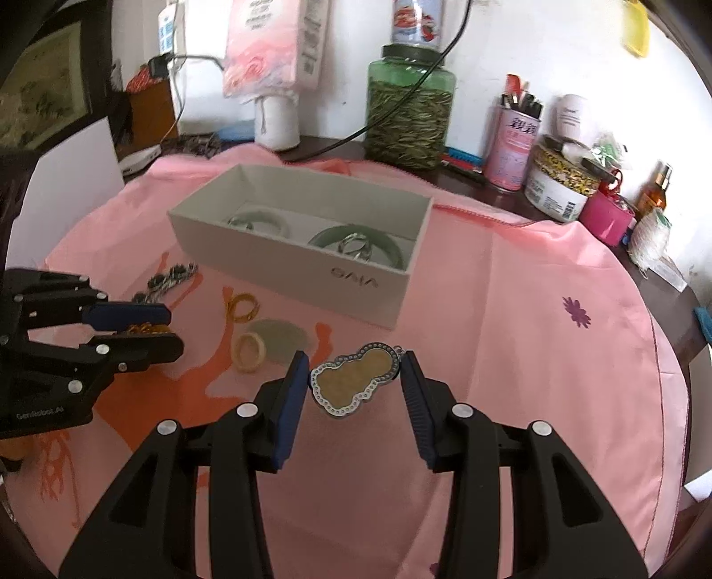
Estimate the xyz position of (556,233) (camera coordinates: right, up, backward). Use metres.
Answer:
(0.213, 0.061, -0.225)

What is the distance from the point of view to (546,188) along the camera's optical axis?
27.8 cm

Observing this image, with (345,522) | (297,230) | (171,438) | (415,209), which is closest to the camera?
(171,438)

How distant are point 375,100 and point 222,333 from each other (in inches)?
13.11

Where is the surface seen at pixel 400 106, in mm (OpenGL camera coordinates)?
(59, 232, -283)

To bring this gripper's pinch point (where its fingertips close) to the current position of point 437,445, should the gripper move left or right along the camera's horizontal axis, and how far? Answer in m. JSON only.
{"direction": "right", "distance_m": 0.023}

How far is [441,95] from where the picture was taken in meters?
0.26

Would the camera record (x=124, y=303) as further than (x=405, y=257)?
No

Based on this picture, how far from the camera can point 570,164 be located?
0.773ft

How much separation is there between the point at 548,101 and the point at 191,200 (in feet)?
1.54

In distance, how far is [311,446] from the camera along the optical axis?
115 mm

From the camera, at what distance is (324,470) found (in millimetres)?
107

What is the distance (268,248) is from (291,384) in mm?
88

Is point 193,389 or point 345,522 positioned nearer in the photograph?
point 345,522

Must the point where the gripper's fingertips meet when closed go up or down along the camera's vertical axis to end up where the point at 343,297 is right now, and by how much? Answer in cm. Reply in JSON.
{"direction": "up", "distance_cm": 3.3}

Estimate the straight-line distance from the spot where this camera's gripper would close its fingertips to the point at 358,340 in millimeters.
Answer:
29

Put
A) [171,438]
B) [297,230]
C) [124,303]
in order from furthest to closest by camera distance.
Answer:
[297,230], [124,303], [171,438]

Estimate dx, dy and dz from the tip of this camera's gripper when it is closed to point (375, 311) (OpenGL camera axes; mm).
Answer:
(12, 25, -27)

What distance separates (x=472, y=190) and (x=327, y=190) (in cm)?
21.1

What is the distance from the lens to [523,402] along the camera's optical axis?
5.08 inches

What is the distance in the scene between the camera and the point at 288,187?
229mm

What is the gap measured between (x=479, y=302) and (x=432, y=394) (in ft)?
0.38

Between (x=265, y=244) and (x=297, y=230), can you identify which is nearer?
(x=265, y=244)

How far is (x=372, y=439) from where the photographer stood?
0.390ft

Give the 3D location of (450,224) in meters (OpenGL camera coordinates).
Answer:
(0.092, 0.063, -0.242)

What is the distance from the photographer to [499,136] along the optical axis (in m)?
0.29
